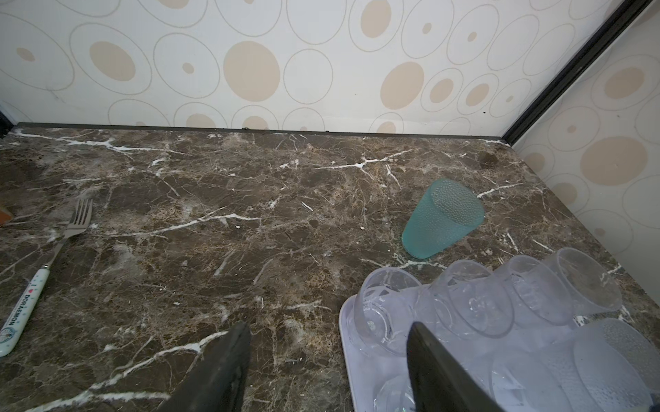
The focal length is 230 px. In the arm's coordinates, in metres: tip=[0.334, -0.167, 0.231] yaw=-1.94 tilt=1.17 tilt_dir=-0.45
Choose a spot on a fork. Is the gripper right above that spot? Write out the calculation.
Fork: at (79, 224)
Going straight down, the gripper lands at: (285, 385)
Offset right in the picture ≈ -0.301 m
Offset up in the picture ≈ 0.166 m
Picture right, in the arm's axes = (cos(yaw), sin(yaw)) = (cos(-1.94), sin(-1.94)) = (-0.361, -0.933)
Picture up, in the arm's axes = (-sin(yaw), cos(yaw)) = (0.933, -0.361)
Move = offset right × picture right + offset up × picture up = -0.301 × (-0.361, -0.933) + 0.166 × (0.933, -0.361) = (0.264, 0.221) m
Goal = tip + move = (0.334, -0.167) + (0.264, 0.221) = (0.598, 0.054) m
Length of the move = √(0.264² + 0.221²) = 0.344 m
Lined up (within 0.02 m)? 0.344 ≥ 0.02, so no
